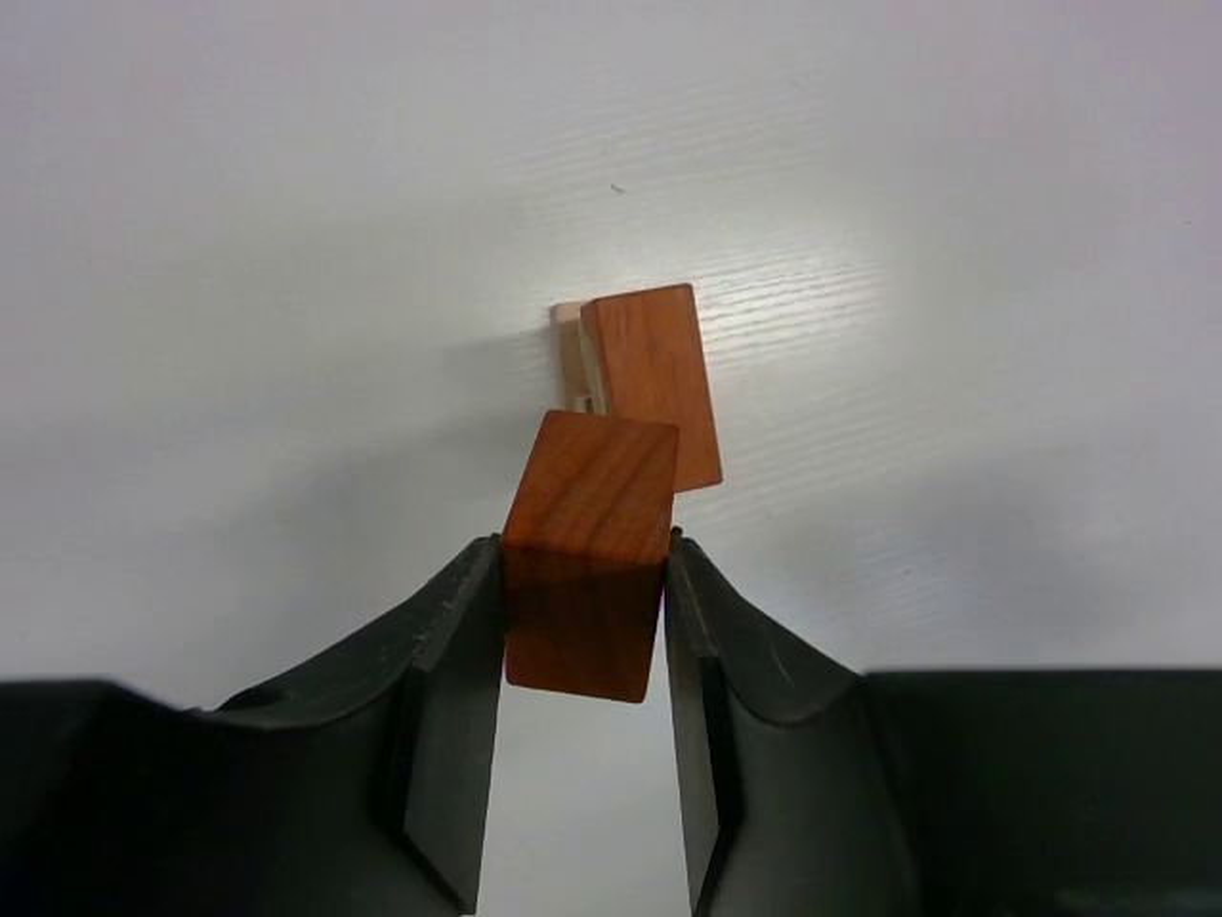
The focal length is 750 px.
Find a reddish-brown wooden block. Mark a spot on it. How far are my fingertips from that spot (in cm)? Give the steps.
Where the fingertips would meet: pixel (584, 552), depth ≈ 14.9 cm
Reddish-brown wooden block: pixel (587, 530), depth ≈ 13.6 cm
Forward = object depth - fingertip depth = 13.6 - 14.9 = -1.3 cm
Right of the fingertips ≈ 0.1 cm
Down from the fingertips ≈ -0.6 cm
Straight-line distance = √(forward² + right² + down²) = √((-1.3)² + 0.1² + (-0.6)²) = 1.4 cm
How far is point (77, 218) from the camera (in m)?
0.278
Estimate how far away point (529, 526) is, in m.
0.137
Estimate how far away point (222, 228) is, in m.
0.286
